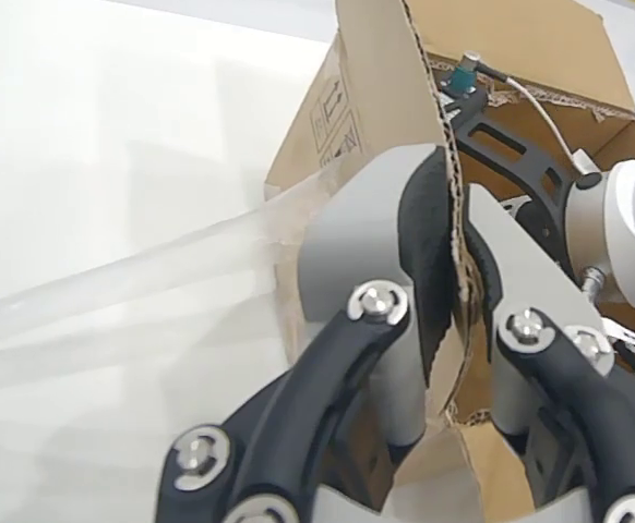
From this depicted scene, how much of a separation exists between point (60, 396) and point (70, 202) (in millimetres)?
130

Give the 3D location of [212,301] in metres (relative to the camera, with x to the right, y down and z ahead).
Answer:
(-0.070, 0.026, 0.392)

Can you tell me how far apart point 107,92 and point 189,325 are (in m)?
0.206

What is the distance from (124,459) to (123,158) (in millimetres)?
210

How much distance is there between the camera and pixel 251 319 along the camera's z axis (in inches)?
15.56

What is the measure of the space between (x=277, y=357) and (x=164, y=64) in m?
0.277

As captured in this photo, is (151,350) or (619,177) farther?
(151,350)

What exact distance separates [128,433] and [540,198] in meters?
0.268

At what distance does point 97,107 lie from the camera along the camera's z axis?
0.436 m

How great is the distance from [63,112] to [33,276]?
0.133 m

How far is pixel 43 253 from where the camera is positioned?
0.373m

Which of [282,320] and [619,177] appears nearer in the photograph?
[619,177]

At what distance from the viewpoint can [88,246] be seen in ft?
1.263

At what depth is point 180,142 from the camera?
17.58 inches

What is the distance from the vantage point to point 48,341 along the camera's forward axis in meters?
0.351

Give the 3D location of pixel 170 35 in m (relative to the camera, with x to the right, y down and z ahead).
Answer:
(-0.135, -0.207, 0.496)

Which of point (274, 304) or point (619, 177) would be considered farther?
point (274, 304)

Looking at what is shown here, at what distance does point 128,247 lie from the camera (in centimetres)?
39.2

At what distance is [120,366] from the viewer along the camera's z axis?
356mm

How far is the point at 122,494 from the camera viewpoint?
0.325m

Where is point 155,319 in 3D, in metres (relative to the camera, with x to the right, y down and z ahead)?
(-0.101, 0.036, 0.375)
